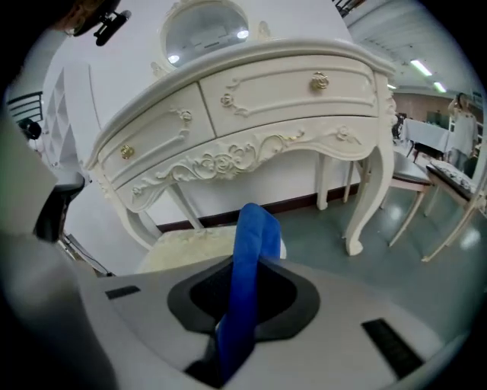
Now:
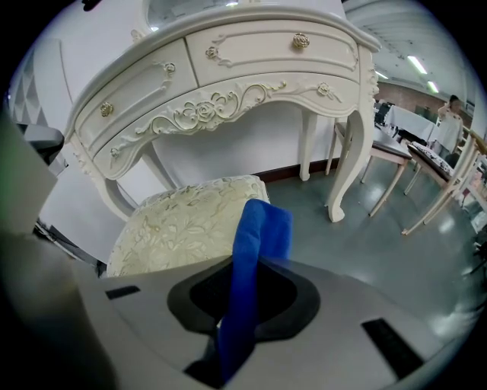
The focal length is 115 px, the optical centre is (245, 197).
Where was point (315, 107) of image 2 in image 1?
[334, 153]
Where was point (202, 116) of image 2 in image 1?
[221, 169]
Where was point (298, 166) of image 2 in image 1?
[315, 195]
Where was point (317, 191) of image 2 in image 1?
[335, 220]
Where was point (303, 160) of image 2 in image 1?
[321, 188]
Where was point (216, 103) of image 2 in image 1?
[234, 155]
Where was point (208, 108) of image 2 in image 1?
[226, 161]
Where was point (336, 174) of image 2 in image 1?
[355, 204]
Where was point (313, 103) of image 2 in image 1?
[332, 149]
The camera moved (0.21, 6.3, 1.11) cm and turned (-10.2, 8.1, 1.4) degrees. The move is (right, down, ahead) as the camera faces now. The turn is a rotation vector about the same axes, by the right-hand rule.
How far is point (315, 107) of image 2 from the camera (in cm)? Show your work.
Match in image 1: (334, 153)
Lens distortion: too large to triangulate
Depth ≈ 18.7 cm
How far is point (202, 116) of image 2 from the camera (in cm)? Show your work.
Match in image 1: (221, 169)
Lens distortion: too large to triangulate
Depth ≈ 19.2 cm
